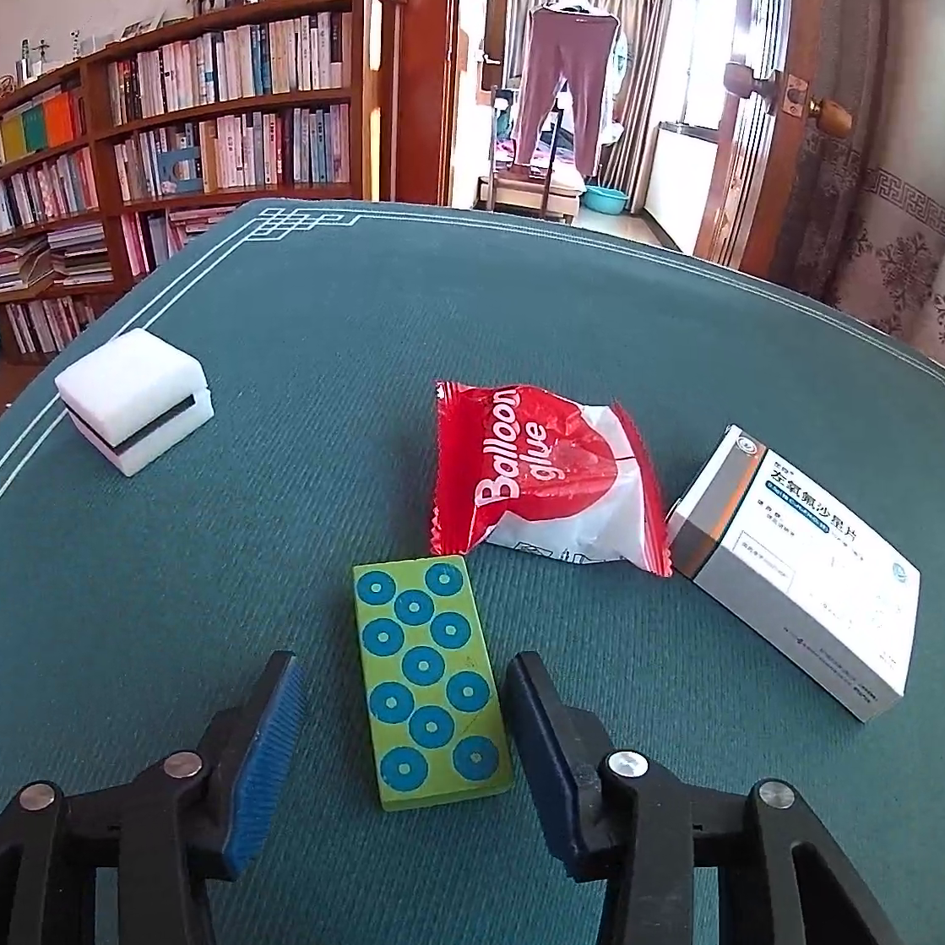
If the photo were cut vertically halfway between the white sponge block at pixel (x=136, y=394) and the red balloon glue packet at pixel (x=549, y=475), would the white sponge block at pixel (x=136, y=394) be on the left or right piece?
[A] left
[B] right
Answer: A
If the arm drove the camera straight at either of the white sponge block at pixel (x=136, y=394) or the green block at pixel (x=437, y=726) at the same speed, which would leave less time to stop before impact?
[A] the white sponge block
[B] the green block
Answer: B
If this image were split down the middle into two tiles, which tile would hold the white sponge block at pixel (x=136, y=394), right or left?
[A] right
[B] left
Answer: B
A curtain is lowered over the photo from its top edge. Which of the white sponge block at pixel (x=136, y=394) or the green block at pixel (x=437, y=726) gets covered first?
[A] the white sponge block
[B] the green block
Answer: A
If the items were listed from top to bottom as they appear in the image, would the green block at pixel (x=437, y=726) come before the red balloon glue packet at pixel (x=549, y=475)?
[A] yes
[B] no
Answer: B
